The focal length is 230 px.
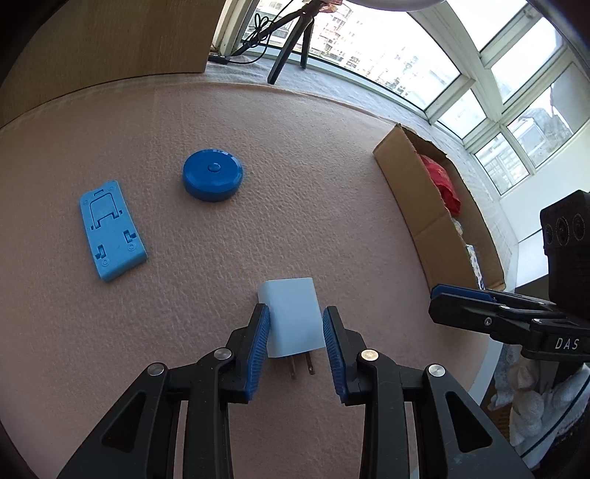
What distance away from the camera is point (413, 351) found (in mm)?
187

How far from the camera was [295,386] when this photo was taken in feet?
0.44

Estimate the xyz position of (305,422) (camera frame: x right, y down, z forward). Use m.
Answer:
(0.006, 0.116, 0.123)

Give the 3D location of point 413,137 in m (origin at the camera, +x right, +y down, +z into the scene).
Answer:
(0.186, -0.179, 0.292)

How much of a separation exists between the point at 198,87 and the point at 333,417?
0.39 metres

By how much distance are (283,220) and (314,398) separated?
14.0cm

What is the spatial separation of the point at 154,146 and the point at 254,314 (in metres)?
0.18

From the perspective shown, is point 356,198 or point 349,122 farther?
point 349,122

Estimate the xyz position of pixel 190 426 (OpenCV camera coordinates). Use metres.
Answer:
(-0.029, 0.048, 0.043)

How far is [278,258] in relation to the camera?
0.17 m

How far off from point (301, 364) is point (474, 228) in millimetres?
364

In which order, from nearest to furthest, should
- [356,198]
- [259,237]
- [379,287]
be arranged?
1. [259,237]
2. [379,287]
3. [356,198]

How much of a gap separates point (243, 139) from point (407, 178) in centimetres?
20.4

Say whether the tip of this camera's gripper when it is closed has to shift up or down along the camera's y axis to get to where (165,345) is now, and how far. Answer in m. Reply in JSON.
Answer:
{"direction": "down", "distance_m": 0.022}

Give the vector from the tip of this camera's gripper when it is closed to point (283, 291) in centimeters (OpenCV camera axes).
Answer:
(-0.8, -1.0, 0.5)

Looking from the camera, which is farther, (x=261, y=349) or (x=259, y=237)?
(x=259, y=237)

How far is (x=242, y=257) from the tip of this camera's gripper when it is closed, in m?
0.06

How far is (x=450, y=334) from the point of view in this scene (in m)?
0.22

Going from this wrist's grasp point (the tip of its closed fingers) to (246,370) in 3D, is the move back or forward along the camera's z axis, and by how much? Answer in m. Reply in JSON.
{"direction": "back", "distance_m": 0.057}

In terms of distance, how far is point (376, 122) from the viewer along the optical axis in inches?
15.94

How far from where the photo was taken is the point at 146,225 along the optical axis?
0.444ft

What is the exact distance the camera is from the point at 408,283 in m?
0.22

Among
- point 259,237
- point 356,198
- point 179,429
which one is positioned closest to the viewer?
point 179,429

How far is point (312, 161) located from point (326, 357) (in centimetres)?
19.7

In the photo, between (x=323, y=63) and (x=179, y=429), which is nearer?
(x=179, y=429)

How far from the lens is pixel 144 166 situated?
0.15 metres

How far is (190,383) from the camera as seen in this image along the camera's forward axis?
6.4cm
